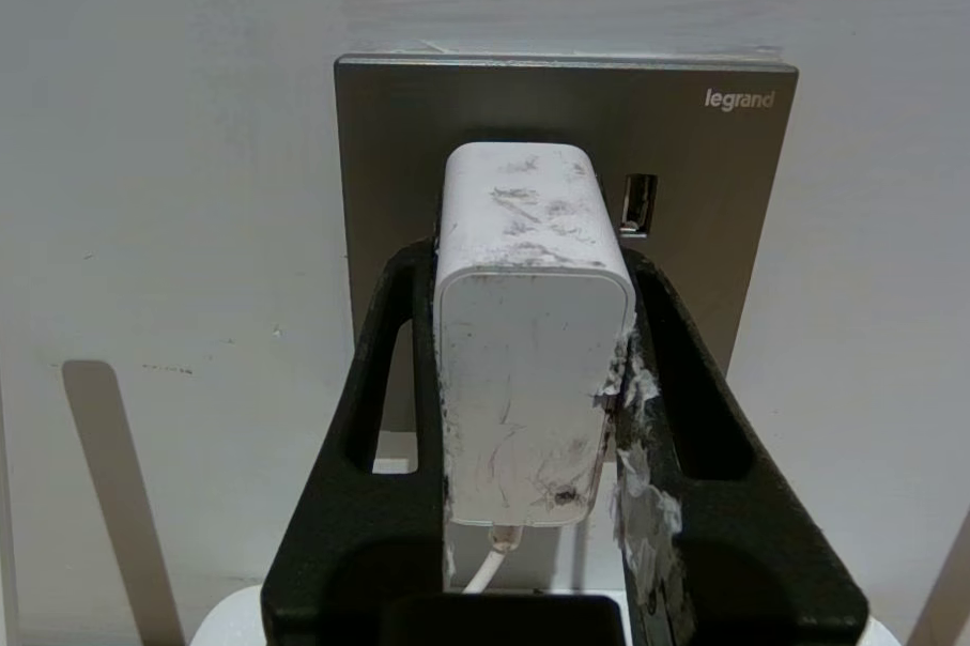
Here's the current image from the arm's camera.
In reality, the adapter seen at [530, 329] is 0.028 m wide.
The adapter seen at [530, 329] and the wall socket seen at [716, 213] are 0.068 m apart.
In the real world, the longest dimension of the adapter seen at [530, 329] is about 0.070 m.
Between the adapter seen at [530, 329] and the wall socket seen at [716, 213], the one that lies farther from the camera is the wall socket.
